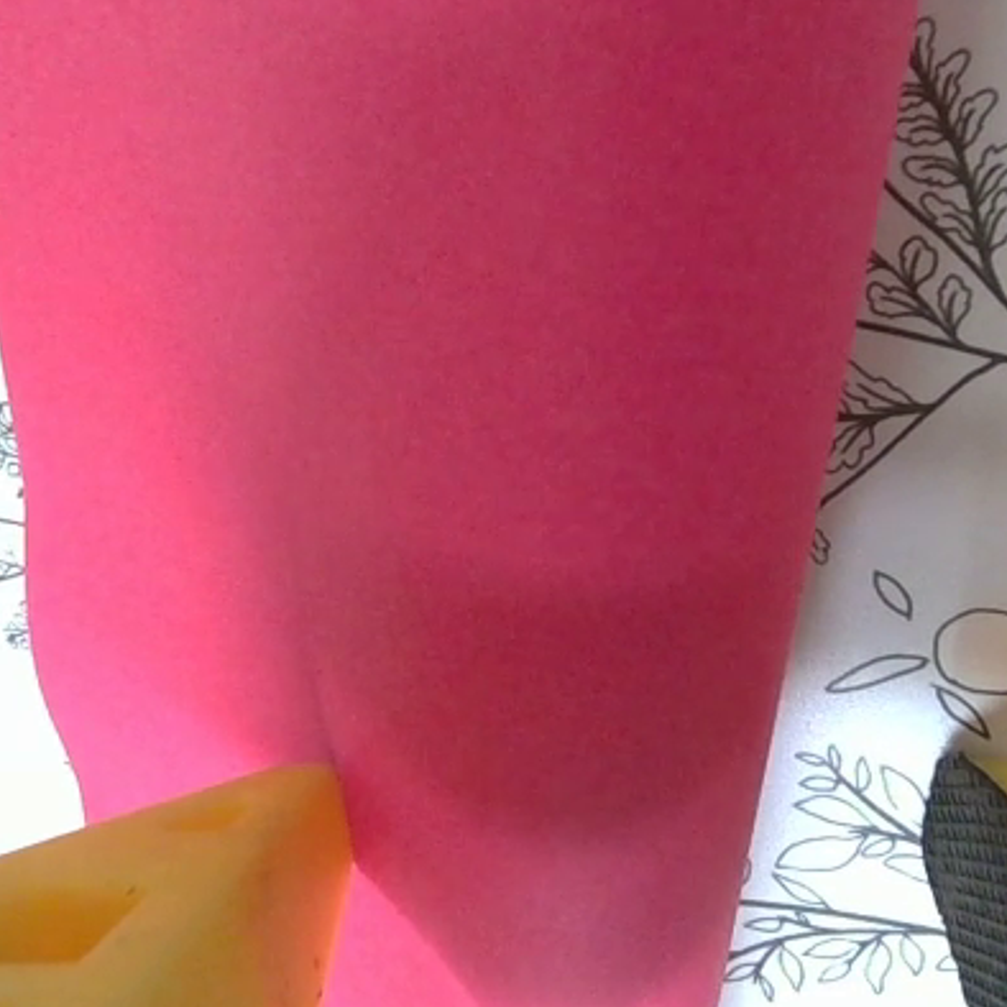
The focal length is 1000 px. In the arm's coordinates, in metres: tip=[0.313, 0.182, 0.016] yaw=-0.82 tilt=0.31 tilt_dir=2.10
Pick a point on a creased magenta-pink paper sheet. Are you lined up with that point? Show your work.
Creased magenta-pink paper sheet: pixel (422, 154)
Where the gripper would land: (651, 803)
Gap right in the picture: about -0.016 m
Gap up in the picture: about 0.060 m
Picture right, in the arm's axes = (cos(yaw), sin(yaw)) = (cos(-0.82), sin(-0.82)) = (0.682, -0.731)
Picture up, in the arm's axes = (-sin(yaw), cos(yaw)) = (0.731, 0.682)
Move = gap right * picture right + gap up * picture up = -0.016 * (0.682, -0.731) + 0.060 * (0.731, 0.682) = (0.033, 0.053) m
Target = tip + move = (0.313, 0.182) + (0.033, 0.053) = (0.346, 0.235) m
Length of the move = sqrt(0.033^2 + 0.053^2) = 0.062 m
Lined up (within 0.02 m)? 0.062 >= 0.02, so no
